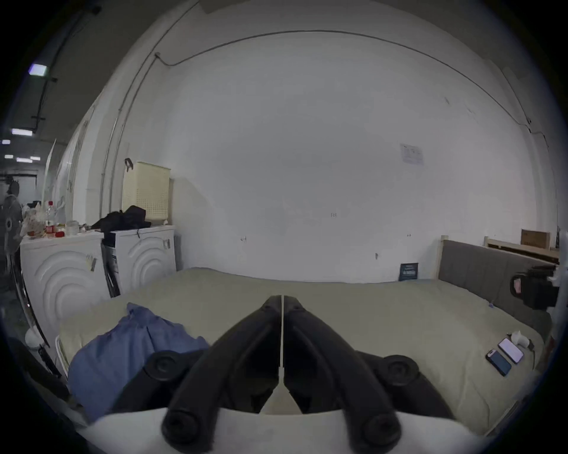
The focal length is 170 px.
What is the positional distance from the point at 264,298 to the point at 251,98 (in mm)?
1529

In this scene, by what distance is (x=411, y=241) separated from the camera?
1051 mm

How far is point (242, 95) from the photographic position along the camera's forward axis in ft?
3.794

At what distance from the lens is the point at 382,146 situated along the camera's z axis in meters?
1.050

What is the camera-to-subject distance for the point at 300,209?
1161mm

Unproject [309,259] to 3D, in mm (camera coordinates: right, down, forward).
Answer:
(177, 227, 1166)

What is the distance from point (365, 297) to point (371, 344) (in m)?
0.428

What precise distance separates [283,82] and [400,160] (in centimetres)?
117.8

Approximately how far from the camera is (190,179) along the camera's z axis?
4.192 ft

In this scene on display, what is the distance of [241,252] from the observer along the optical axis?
4.069 ft

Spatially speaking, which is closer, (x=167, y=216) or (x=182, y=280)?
(x=182, y=280)

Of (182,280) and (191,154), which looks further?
(191,154)

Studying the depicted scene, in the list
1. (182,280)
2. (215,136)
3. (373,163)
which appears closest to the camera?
(182,280)

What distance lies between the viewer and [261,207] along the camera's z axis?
1.199m

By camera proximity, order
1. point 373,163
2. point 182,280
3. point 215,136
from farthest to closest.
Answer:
point 215,136 > point 373,163 > point 182,280

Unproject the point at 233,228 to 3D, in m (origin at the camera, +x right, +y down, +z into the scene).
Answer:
(-0.386, 0.003, 1.242)

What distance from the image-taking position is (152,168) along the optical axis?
1009 mm

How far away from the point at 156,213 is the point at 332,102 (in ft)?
5.521

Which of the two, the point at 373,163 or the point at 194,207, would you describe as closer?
the point at 373,163

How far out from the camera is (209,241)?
128.1 centimetres

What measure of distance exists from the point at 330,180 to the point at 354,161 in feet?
0.764

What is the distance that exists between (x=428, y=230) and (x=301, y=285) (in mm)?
1098

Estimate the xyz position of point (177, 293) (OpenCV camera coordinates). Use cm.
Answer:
(-57.8, 35.9, 74.4)
